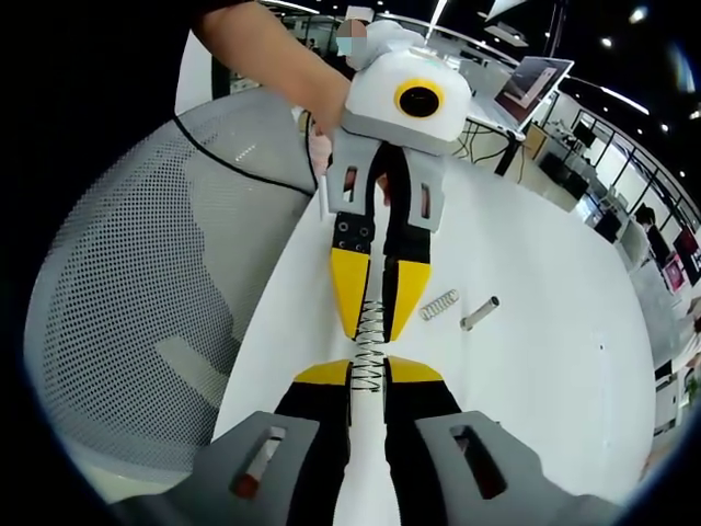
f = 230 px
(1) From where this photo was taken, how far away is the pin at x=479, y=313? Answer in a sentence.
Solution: The pin at x=479, y=313 appears at a camera distance of 21.1 centimetres.
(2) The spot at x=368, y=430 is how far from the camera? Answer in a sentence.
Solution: The camera sees the spot at x=368, y=430 at a depth of 15.9 centimetres.
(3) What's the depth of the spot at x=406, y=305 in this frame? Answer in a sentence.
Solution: The distance from the camera to the spot at x=406, y=305 is 12.7 centimetres.
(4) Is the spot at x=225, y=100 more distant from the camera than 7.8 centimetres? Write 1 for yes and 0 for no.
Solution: 1
